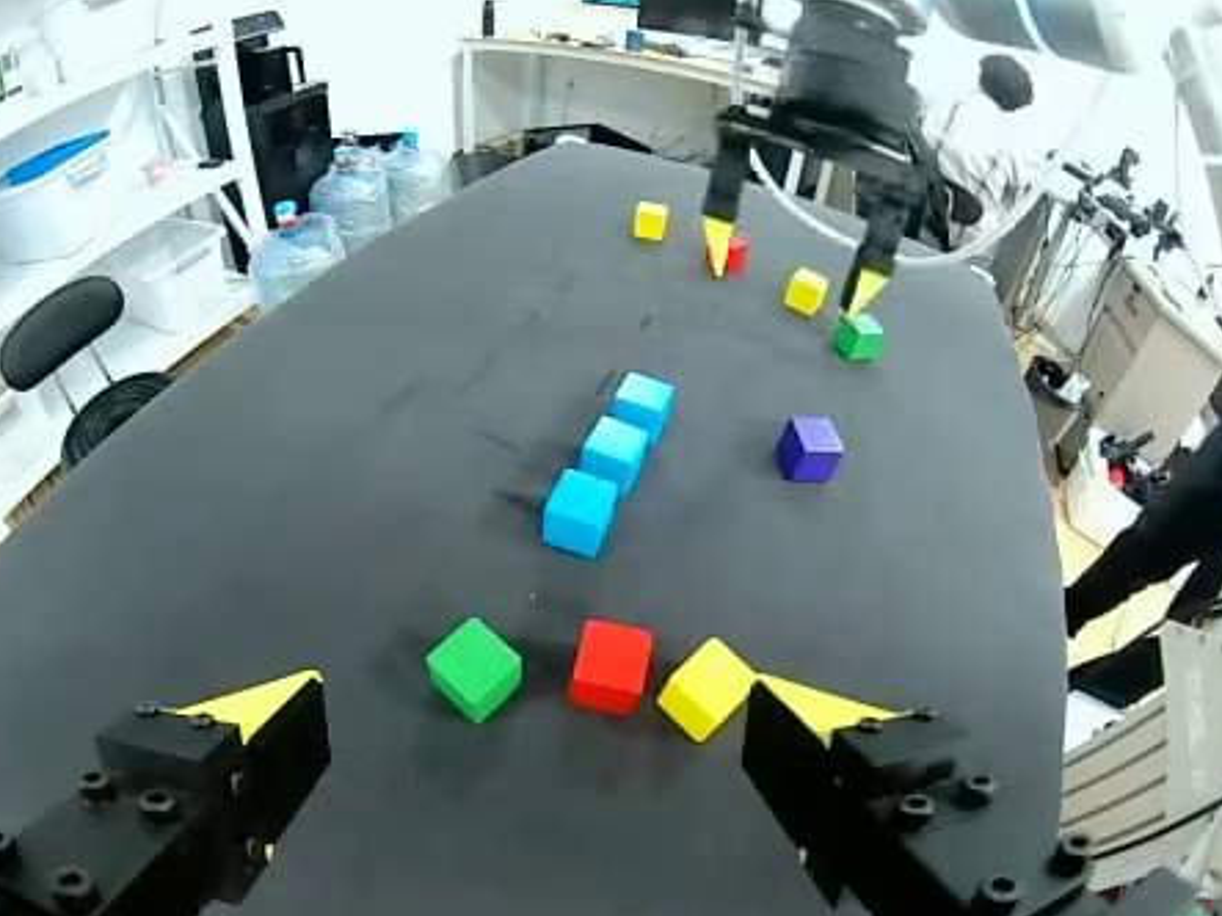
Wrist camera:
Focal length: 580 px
Input: After rotating the image 360 degrees, does the blue cube located at x=577, y=511 appear to the left of the purple cube located at x=812, y=445?
Output: Yes.
Input: With the origin at the green cube located at x=473, y=666 and x increasing to the right in the image, is the yellow cube located at x=707, y=691's x coordinate positive or negative?
Output: Positive.
Input: Sweeping a ruler's edge top-to-bottom across the picture, which object does it meet first, the green cube located at x=473, y=666 or the purple cube located at x=812, y=445?
Output: The purple cube.
